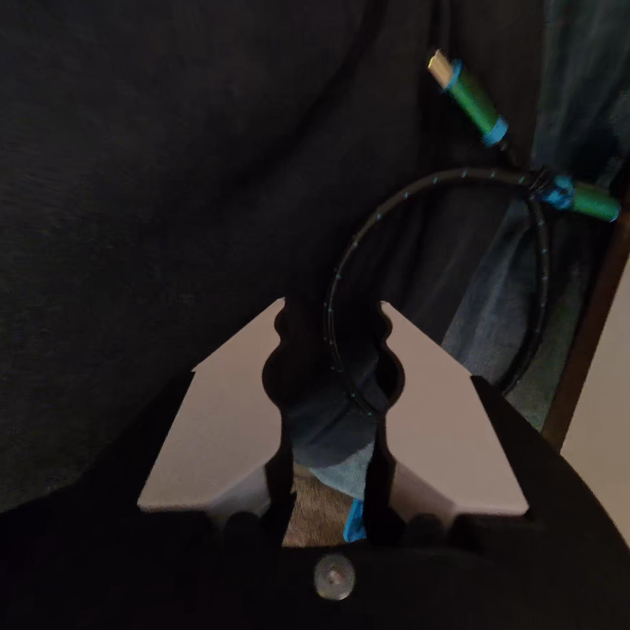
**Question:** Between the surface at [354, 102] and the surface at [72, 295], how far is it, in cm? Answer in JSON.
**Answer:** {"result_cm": 11.4}

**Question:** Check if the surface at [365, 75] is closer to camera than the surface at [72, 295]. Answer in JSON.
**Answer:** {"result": false}

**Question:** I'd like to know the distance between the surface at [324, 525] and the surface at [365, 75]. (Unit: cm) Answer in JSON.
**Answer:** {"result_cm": 103.3}

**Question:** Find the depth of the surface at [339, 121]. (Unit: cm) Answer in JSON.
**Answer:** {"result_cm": 13.1}

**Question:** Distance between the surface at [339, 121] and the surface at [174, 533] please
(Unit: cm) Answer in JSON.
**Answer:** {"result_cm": 13.4}

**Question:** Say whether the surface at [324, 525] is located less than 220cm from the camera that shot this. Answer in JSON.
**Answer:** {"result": true}

